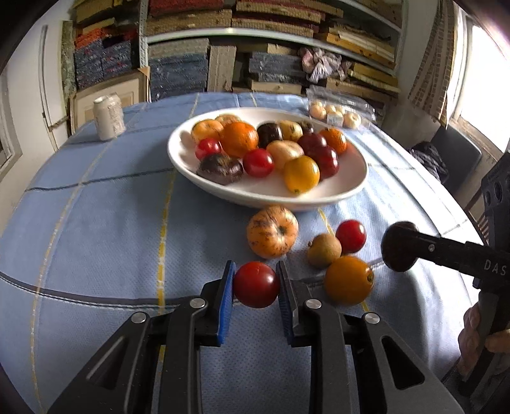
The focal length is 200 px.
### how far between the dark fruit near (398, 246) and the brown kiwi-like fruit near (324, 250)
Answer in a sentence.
Going straight from the dark fruit near (398, 246) to the brown kiwi-like fruit near (324, 250) covers 61 mm.

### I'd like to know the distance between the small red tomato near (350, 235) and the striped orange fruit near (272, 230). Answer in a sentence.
The 3D distance between the small red tomato and the striped orange fruit near (272, 230) comes to 73 mm.

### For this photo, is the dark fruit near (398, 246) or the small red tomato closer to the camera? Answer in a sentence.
Between the dark fruit near (398, 246) and the small red tomato, the one that comes first in depth is the dark fruit.

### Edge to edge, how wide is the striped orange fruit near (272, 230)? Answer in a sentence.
Edge to edge, the striped orange fruit near (272, 230) spans 40 mm.

